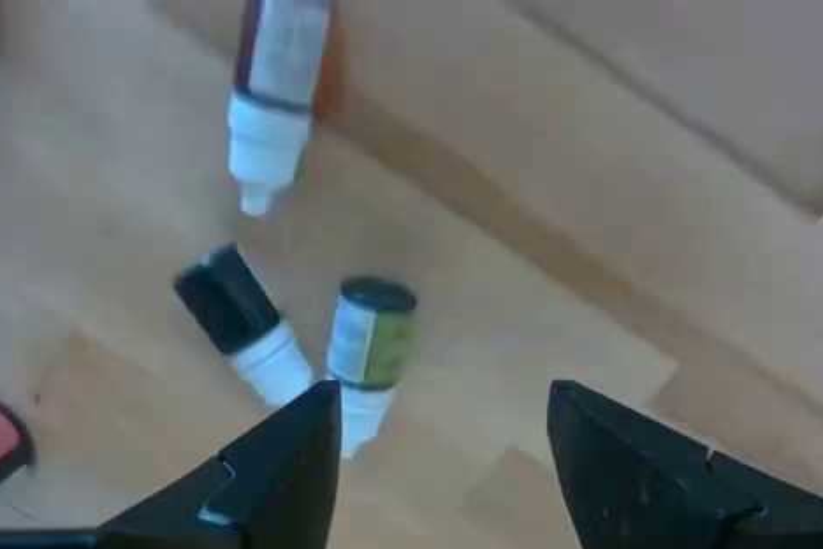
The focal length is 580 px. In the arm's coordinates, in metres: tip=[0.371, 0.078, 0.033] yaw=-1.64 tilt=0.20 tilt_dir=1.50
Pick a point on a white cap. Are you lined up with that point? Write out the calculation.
White cap: at (271, 131)
Spot straight below the gripper: (479, 330)
Gap right in the image ≈ -0.045 m
Gap up in the image ≈ 0.049 m
Image right, in the arm's axes = (cos(yaw), sin(yaw)) = (cos(-1.64), sin(-1.64)) = (-0.069, -0.998)
Image up, in the arm's axes = (-sin(yaw), cos(yaw)) = (0.998, -0.069)
Move = gap right · image right + gap up · image up = -0.045 · (-0.069, -0.998) + 0.049 · (0.998, -0.069) = (0.052, 0.042) m
Target = tip + move = (0.371, 0.078) + (0.052, 0.042) = (0.423, 0.120) m
Length of the move = √(0.052² + 0.042²) = 0.067 m
Lined up (within 0.02 m)? 0.067 ≥ 0.02, so no
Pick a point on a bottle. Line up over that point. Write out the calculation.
Bottle: at (220, 291)
Spot straight below the gripper: (479, 330)
Gap right in the image ≈ -0.060 m
Gap up in the image ≈ 0.013 m
Image right, in the arm's axes = (cos(yaw), sin(yaw)) = (cos(-1.64), sin(-1.64)) = (-0.069, -0.998)
Image up, in the arm's axes = (-sin(yaw), cos(yaw)) = (0.998, -0.069)
Move = gap right · image right + gap up · image up = -0.060 · (-0.069, -0.998) + 0.013 · (0.998, -0.069) = (0.017, 0.059) m
Target = tip + move = (0.371, 0.078) + (0.017, 0.059) = (0.388, 0.137) m
Length of the move = √(0.017² + 0.059²) = 0.061 m
Lined up already (within 0.02 m)? 0.061 ≥ 0.02, so no
